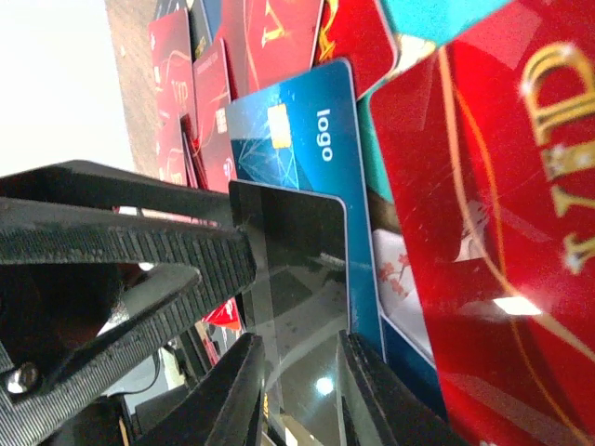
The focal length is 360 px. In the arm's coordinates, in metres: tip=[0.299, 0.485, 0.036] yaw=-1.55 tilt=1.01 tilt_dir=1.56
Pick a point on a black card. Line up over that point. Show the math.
Black card: pixel (296, 304)
Spot straight below the gripper: (331, 340)
Offset right in the image ≈ -0.018 m
Offset up in the image ≈ 0.001 m
Image right, in the arm's axes = (cos(yaw), sin(yaw)) = (cos(-1.55), sin(-1.55)) = (0.021, -1.000)
Image up, in the arm's axes = (-sin(yaw), cos(yaw)) = (1.000, 0.021)
Move = offset right × image right + offset up × image up = -0.018 × (0.021, -1.000) + 0.001 × (1.000, 0.021) = (0.001, 0.018) m
Goal = tip + move = (0.299, 0.485) + (0.001, 0.018) = (0.300, 0.503) m
Distance to move = √(0.001² + 0.018²) = 0.018 m
Lined up before the move (within 0.02 m)? 0.018 < 0.02, so yes
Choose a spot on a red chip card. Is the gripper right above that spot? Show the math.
Red chip card: pixel (356, 34)
Spot straight below the gripper: (331, 340)
Offset right in the image ≈ -0.001 m
Offset up in the image ≈ 0.075 m
Image right, in the arm's axes = (cos(yaw), sin(yaw)) = (cos(-1.55), sin(-1.55)) = (0.021, -1.000)
Image up, in the arm's axes = (-sin(yaw), cos(yaw)) = (1.000, 0.021)
Move = offset right × image right + offset up × image up = -0.001 × (0.021, -1.000) + 0.075 × (1.000, 0.021) = (0.075, 0.003) m
Goal = tip + move = (0.299, 0.485) + (0.075, 0.003) = (0.374, 0.488) m
Distance to move = √(0.075² + 0.003²) = 0.075 m
Lined up (within 0.02 m)? 0.075 ≥ 0.02, so no
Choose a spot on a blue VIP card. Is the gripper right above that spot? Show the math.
Blue VIP card: pixel (294, 134)
Spot straight below the gripper: (331, 340)
Offset right in the image ≈ -0.021 m
Offset up in the image ≈ 0.052 m
Image right, in the arm's axes = (cos(yaw), sin(yaw)) = (cos(-1.55), sin(-1.55)) = (0.021, -1.000)
Image up, in the arm's axes = (-sin(yaw), cos(yaw)) = (1.000, 0.021)
Move = offset right × image right + offset up × image up = -0.021 × (0.021, -1.000) + 0.052 × (1.000, 0.021) = (0.052, 0.022) m
Goal = tip + move = (0.299, 0.485) + (0.052, 0.022) = (0.351, 0.507) m
Distance to move = √(0.052² + 0.022²) = 0.056 m
Lined up (within 0.02 m)? 0.056 ≥ 0.02, so no
